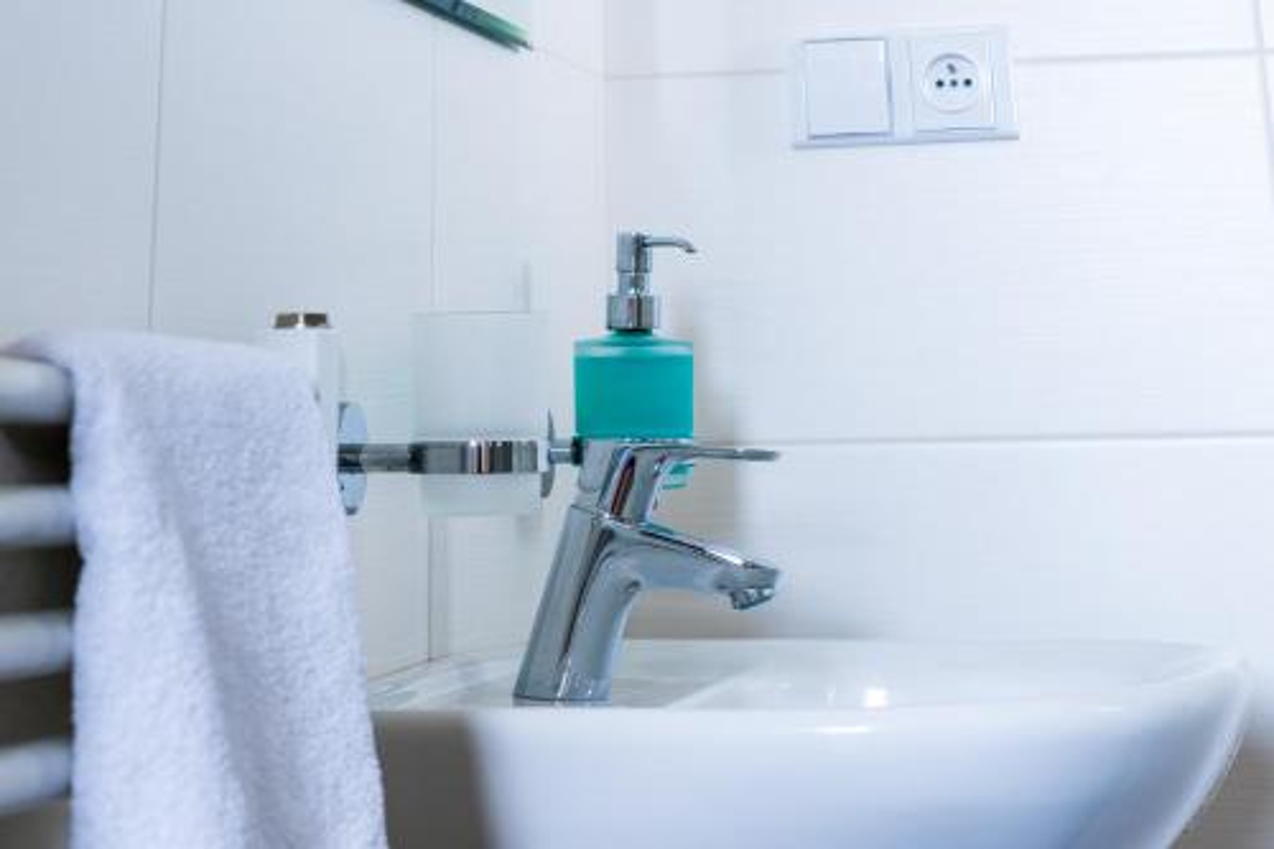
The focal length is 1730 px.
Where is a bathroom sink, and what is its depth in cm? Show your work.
Pixel: (816, 748)
Opposite edges: (388, 763), (1237, 740)
Apparent size = √((1237 − 388)² + (763 − 740)²) = 849 px
True size ≈ 39.7 cm
Depth = focal length × true size ÷ apparent size = 1730 × 39.7 ÷ 849 = 80.9 cm
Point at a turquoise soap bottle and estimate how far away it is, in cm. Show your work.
Pixel: (635, 358)
Opposite edges: (633, 437), (640, 233)
Apparent size = √((640 − 633)² + (437 − 233)²) = 204 px
True size ≈ 13.1 cm
Depth = focal length × true size ÷ apparent size = 1730 × 13.1 ÷ 204 = 111.1 cm
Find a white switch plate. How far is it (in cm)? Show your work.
Pixel: (908, 87)
Opposite edges: (793, 95), (1010, 82)
Apparent size = √((1010 − 793)² + (95 − 82)²) = 217 px
True size ≈ 16.1 cm
Depth = focal length × true size ÷ apparent size = 1730 × 16.1 ÷ 217 = 128.4 cm
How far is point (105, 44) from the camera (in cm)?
85.3
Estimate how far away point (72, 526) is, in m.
0.688
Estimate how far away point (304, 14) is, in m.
0.990
